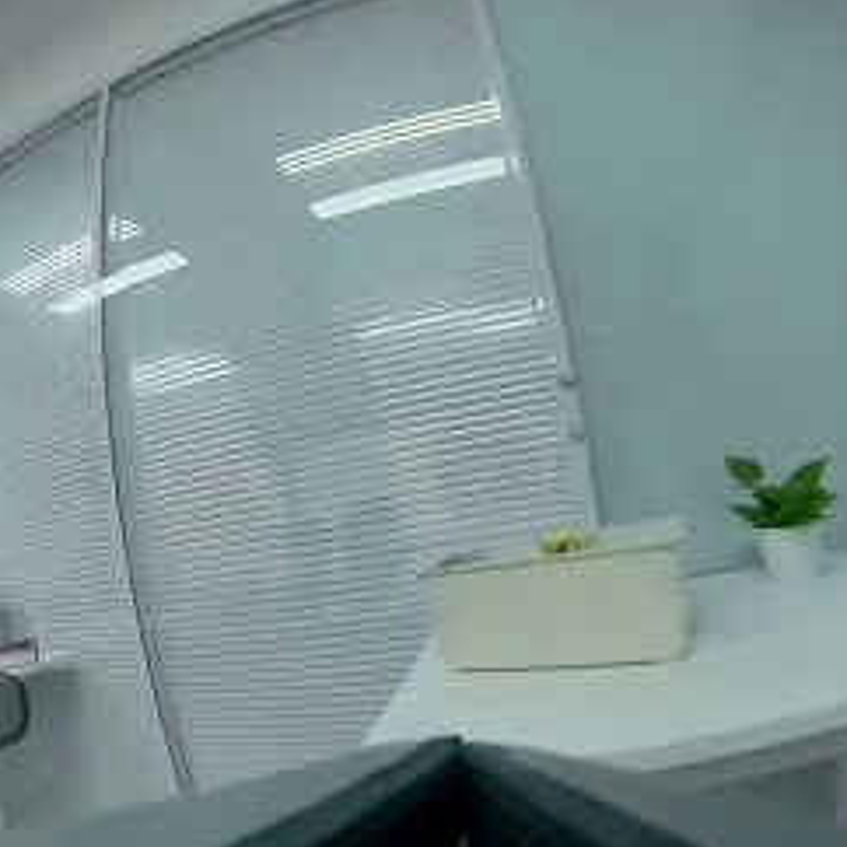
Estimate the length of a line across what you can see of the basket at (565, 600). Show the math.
Actual size ≈ 31.7 cm
Opposite edges: (433, 607), (685, 589)
Size in the image = √((685 - 433)² + (607 - 589)²) = 253 px
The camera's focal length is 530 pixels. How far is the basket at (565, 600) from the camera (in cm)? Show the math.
Depth = focal length · actual size / size in the image = 530 · 31.7 / 253 = 66.4 cm
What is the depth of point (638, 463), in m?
1.02
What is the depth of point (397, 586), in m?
1.08
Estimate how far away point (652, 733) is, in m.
0.42
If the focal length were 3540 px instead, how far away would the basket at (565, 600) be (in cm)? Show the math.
Depth = focal length · actual size / size in the image = 3540 · 31.7 / 253 = 443.5 cm
